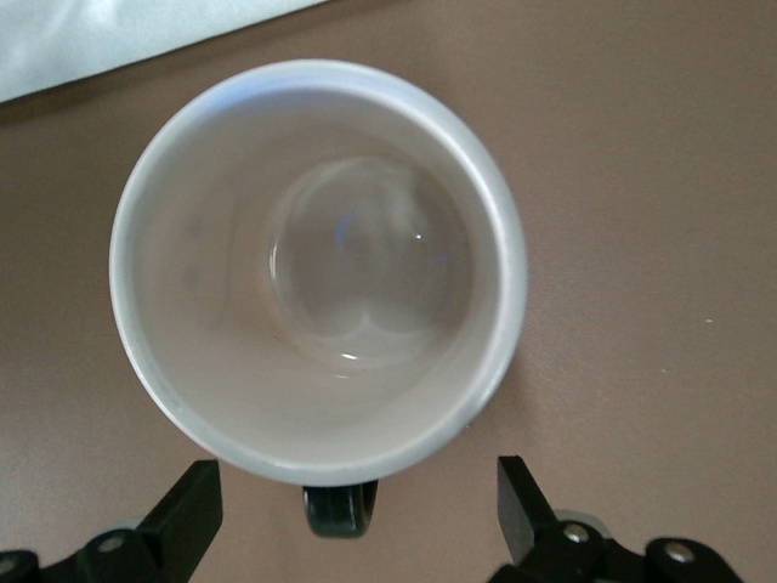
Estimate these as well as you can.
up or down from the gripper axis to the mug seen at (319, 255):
Up.
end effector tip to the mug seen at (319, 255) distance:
8.2 centimetres.
